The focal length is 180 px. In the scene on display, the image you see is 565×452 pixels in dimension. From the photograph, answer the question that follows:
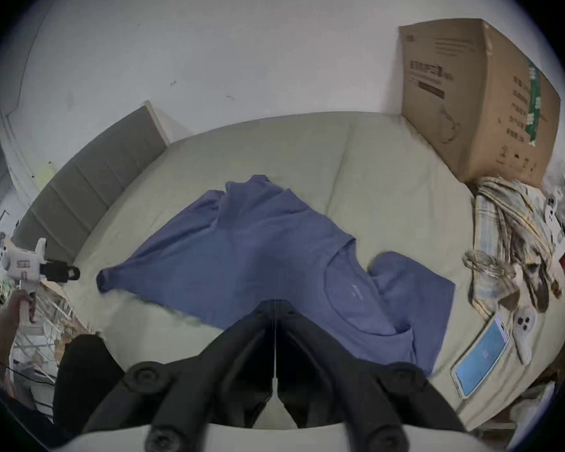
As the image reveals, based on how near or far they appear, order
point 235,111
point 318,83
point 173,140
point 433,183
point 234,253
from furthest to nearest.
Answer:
point 173,140 > point 235,111 > point 318,83 > point 433,183 > point 234,253

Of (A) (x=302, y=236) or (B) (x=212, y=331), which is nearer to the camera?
(B) (x=212, y=331)

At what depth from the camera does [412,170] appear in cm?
42.6

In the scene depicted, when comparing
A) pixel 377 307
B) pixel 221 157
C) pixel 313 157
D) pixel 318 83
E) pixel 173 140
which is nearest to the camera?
pixel 377 307

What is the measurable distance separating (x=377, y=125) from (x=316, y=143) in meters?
0.328

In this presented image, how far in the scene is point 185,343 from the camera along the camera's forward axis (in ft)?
0.783

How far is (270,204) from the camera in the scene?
0.388 m

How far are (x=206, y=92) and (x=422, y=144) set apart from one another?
1.107 m

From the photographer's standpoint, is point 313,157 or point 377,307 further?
point 313,157

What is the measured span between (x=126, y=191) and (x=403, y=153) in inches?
49.22

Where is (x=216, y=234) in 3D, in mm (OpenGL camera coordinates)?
(-137, -19, -368)

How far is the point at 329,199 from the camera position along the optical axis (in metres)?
0.405

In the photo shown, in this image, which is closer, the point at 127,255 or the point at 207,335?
the point at 207,335

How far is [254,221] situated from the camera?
0.369 m

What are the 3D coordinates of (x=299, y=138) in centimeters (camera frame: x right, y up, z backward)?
(6.6, 32.8, -64.1)

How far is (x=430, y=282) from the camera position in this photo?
22.9 centimetres

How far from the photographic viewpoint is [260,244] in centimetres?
33.6

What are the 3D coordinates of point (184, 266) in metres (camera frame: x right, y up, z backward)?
(-0.196, -0.081, -0.333)

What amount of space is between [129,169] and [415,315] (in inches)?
52.08

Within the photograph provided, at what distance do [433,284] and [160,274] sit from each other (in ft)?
1.683

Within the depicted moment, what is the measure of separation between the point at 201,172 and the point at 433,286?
733 millimetres

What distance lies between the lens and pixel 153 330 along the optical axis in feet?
0.839

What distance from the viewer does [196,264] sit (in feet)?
1.085
